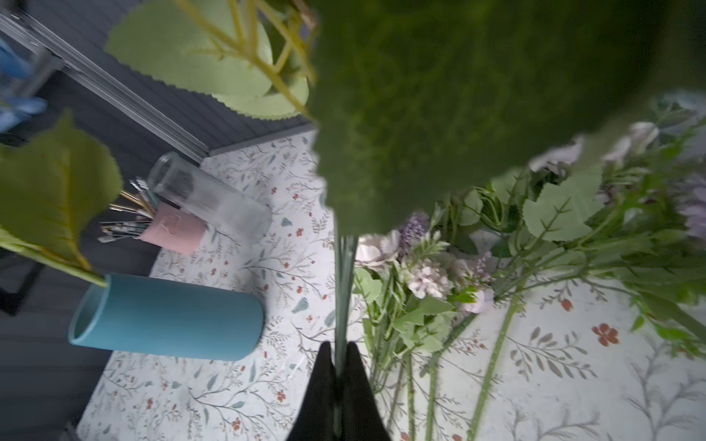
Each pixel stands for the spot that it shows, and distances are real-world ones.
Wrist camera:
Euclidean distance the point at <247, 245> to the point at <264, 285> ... 109 millimetres
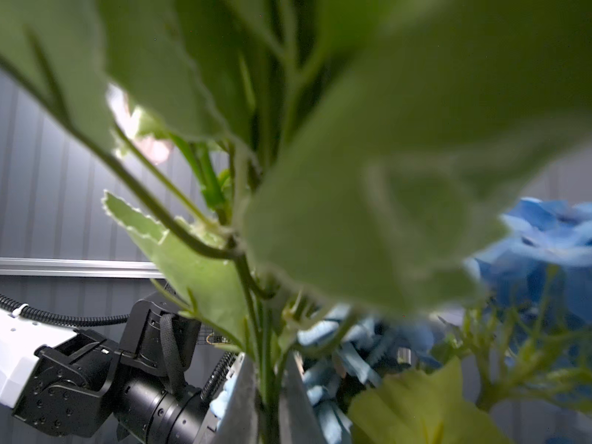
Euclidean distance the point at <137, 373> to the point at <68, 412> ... 59 millimetres
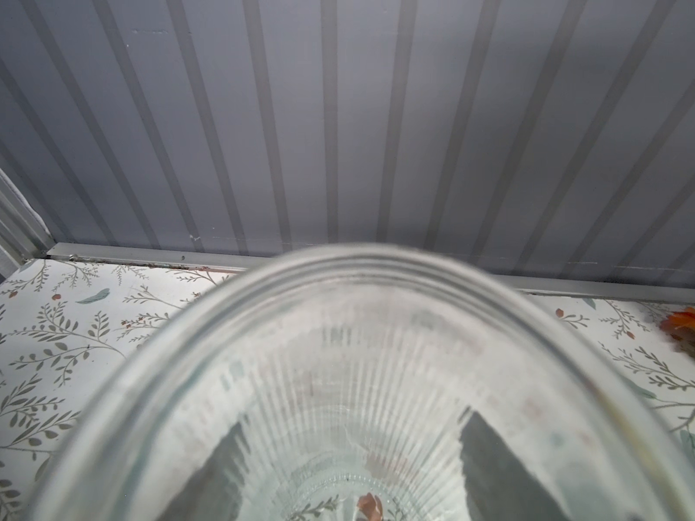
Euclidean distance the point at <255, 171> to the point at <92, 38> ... 149 millimetres
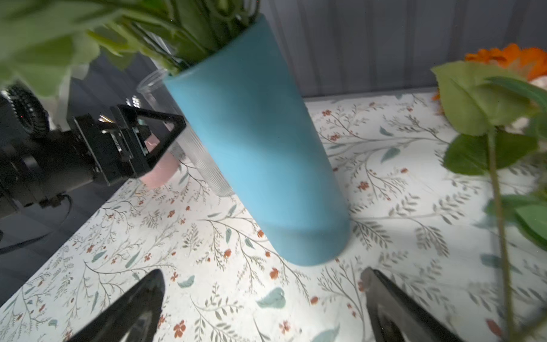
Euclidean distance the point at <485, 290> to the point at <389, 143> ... 180 millimetres
